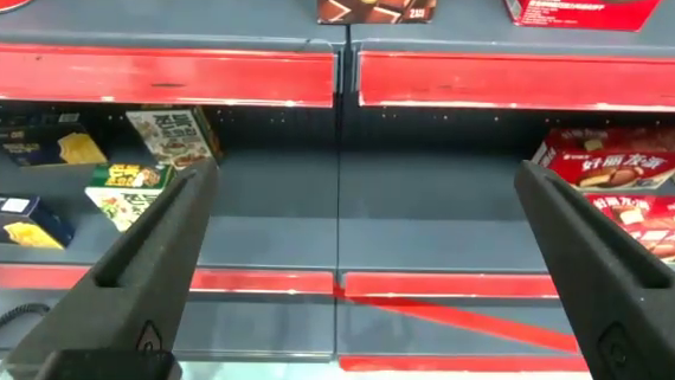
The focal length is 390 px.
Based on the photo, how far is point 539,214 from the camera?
109 millimetres

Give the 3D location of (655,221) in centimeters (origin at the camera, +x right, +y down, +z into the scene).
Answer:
(52.4, 5.3, 63.8)

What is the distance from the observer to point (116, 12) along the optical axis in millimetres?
302

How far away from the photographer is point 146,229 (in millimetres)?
91

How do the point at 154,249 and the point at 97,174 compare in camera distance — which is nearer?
the point at 154,249

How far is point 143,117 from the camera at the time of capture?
0.609 m

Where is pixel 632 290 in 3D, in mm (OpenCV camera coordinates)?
(58, 20, 76)

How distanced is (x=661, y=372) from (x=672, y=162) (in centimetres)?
80.4

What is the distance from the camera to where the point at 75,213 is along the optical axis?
676mm

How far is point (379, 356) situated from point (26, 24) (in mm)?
913

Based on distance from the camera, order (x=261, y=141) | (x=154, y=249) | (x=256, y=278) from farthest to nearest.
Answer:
(x=261, y=141) > (x=256, y=278) > (x=154, y=249)

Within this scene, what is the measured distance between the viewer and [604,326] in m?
0.082

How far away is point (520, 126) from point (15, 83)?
30.58 inches

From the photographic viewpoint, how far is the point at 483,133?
0.799 metres

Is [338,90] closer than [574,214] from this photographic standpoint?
No

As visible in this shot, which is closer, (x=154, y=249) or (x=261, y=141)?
(x=154, y=249)

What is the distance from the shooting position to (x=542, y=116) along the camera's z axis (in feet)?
2.459

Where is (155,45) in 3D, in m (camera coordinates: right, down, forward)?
(-0.133, -0.106, 0.287)

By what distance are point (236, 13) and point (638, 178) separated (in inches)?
29.42

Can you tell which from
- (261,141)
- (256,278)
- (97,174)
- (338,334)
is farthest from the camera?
(338,334)

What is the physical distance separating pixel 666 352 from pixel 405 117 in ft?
2.396

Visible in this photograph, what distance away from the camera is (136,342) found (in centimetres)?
7.4

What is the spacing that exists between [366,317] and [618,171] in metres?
0.639
